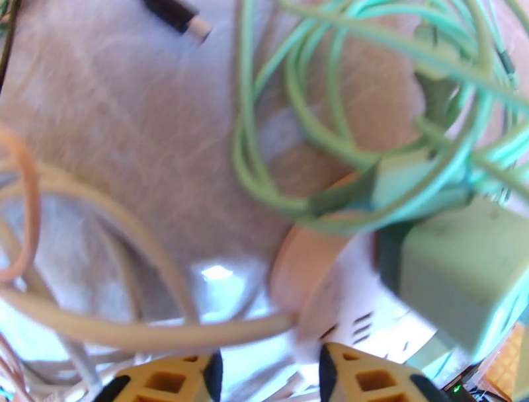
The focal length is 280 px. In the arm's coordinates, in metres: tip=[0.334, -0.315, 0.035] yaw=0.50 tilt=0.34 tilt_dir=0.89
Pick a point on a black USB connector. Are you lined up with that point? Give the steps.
Black USB connector: at (177, 13)
Where the gripper would land: (255, 310)
Error right in the picture ≈ -0.024 m
Error up in the picture ≈ 0.108 m
Picture right, in the arm's axes = (cos(yaw), sin(yaw)) = (cos(0.50), sin(0.50)) = (0.878, 0.479)
Picture up, in the arm's axes = (-sin(yaw), cos(yaw)) = (-0.479, 0.878)
Move = error right × picture right + error up × picture up = -0.024 × (0.878, 0.479) + 0.108 × (-0.479, 0.878) = (-0.073, 0.083) m
Goal = tip + move = (0.334, -0.315) + (-0.073, 0.083) = (0.261, -0.232) m
Length of the move = √((-0.073)² + 0.083²) = 0.111 m
Lined up (within 0.02 m)? 0.111 ≥ 0.02, so no
